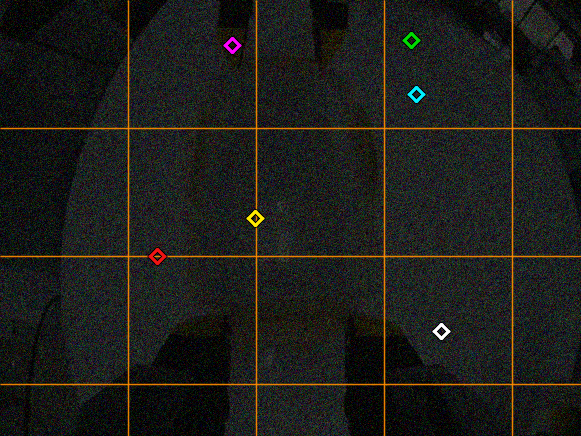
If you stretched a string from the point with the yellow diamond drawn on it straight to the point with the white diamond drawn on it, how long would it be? 0.230 m
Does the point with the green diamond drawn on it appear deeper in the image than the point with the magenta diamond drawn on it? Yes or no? Yes
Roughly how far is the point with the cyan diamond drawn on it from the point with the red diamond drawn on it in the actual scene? 0.398 m
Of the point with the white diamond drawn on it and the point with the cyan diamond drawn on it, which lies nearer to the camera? The point with the white diamond drawn on it
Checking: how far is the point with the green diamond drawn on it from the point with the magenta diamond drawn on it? 0.437 m
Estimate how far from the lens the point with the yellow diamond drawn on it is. 0.176 m
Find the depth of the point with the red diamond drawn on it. 0.198 m
